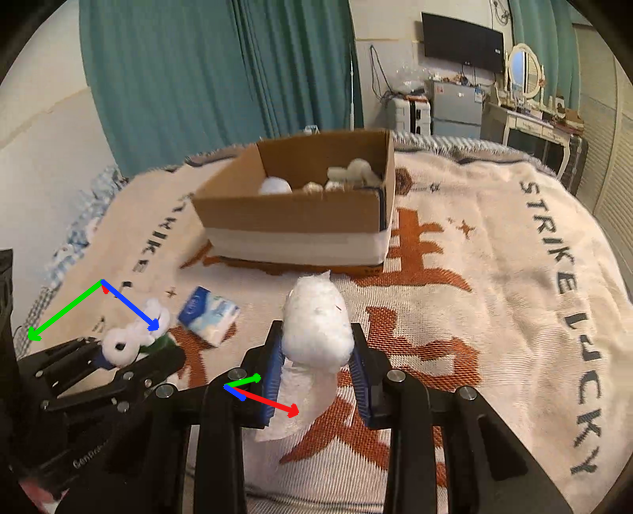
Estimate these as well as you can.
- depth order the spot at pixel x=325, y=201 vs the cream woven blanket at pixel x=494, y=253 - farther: cream woven blanket at pixel x=494, y=253
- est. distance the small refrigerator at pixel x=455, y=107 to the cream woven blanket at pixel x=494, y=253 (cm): 164.8
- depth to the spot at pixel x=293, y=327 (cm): 10.5
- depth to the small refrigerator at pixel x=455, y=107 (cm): 123.8
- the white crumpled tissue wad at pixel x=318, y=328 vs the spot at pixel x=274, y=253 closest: white crumpled tissue wad at pixel x=318, y=328
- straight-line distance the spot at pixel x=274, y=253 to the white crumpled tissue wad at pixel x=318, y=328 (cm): 17.8
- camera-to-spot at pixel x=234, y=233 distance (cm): 26.2
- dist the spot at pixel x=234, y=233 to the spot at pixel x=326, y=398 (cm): 20.8
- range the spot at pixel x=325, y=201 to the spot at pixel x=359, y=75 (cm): 205.6
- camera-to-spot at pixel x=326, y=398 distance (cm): 10.8
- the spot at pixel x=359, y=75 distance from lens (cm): 154.8
